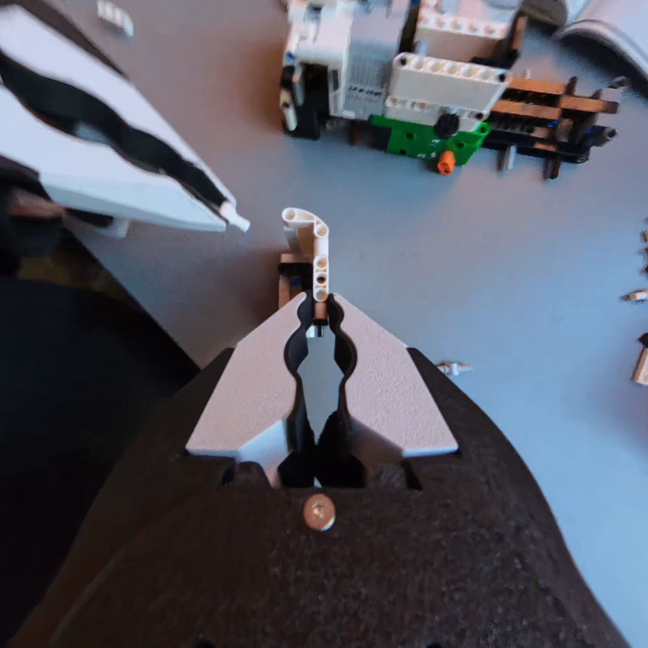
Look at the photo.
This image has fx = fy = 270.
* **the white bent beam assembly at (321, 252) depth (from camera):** 134 mm
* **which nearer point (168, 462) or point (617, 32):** point (168, 462)
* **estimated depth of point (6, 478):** 136 mm
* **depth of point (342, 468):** 192 mm
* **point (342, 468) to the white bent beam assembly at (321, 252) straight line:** 149 mm
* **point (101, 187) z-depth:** 105 mm
